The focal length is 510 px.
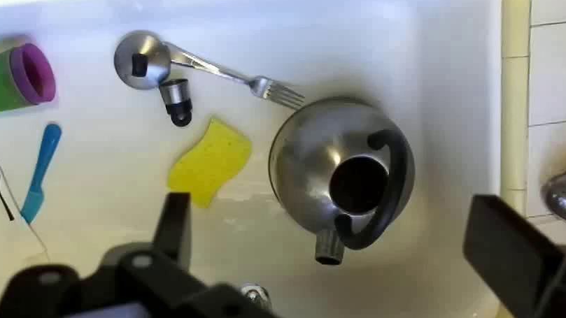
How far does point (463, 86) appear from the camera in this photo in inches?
19.23

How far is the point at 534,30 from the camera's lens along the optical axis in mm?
459

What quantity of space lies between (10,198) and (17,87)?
158 millimetres

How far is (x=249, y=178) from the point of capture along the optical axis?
21.69 inches

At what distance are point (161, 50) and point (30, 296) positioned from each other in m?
0.411

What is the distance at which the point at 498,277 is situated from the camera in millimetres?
148

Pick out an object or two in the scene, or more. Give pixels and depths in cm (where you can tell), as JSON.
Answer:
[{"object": "sponge", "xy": [213, 161], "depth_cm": 53.4}, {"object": "steel kettle", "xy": [303, 159]}]

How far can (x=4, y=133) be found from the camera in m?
0.502

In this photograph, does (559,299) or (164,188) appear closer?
(559,299)

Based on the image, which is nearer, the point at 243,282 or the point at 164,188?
the point at 164,188

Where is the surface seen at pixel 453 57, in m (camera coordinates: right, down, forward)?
(0.154, -0.092, 0.487)

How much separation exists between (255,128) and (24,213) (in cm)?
27.0

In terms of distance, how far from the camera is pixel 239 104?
0.523m

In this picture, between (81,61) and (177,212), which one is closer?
(177,212)

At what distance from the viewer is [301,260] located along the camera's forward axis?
0.591 m

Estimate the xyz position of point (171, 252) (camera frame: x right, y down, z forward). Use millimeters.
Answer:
(-27, 23, 123)

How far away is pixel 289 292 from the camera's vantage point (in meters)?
0.602

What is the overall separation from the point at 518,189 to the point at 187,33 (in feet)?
1.119
